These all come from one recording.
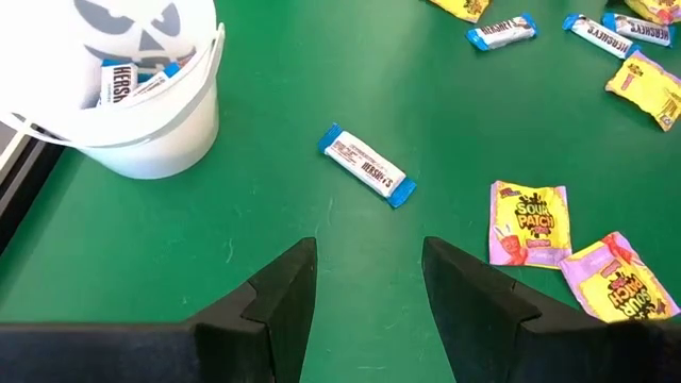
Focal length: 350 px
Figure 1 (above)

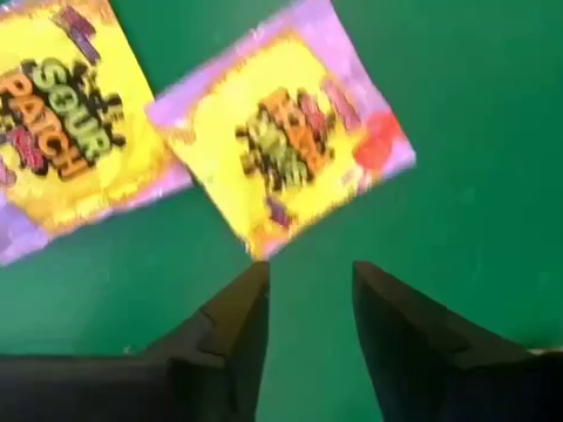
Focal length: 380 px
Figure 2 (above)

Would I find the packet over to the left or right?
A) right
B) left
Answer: B
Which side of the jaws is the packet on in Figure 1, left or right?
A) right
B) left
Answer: A
